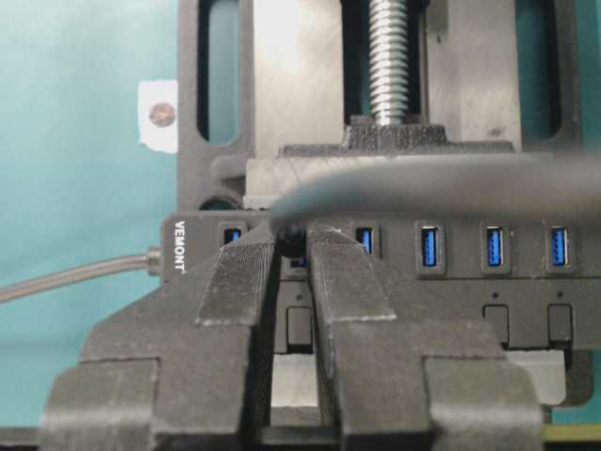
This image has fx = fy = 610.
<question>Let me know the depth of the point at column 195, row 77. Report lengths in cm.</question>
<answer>25 centimeters</answer>
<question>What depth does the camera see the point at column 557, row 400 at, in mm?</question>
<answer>192 millimeters</answer>
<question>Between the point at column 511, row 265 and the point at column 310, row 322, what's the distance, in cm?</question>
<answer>7 centimeters</answer>
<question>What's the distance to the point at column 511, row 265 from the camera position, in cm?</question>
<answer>19 centimeters</answer>
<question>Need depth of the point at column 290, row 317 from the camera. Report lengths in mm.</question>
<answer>194 millimeters</answer>
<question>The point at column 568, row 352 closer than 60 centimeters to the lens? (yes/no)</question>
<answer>yes</answer>
